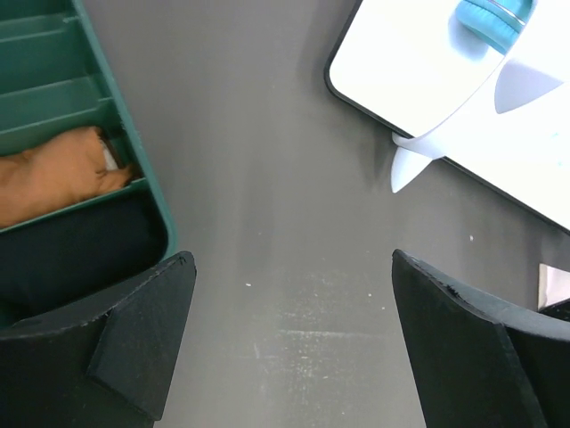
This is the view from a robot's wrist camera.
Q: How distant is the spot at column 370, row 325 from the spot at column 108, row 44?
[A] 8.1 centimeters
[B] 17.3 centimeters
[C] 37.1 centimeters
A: C
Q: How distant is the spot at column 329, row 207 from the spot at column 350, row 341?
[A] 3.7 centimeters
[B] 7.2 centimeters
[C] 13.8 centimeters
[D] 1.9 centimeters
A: C
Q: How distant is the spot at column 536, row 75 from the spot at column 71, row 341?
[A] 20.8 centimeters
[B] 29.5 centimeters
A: B
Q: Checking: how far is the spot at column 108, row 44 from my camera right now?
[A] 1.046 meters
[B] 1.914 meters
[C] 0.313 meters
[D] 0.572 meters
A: C
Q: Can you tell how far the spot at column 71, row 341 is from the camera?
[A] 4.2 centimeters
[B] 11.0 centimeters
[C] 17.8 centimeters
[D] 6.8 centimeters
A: D
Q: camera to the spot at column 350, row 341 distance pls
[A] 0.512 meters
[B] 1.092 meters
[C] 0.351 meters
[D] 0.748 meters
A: C
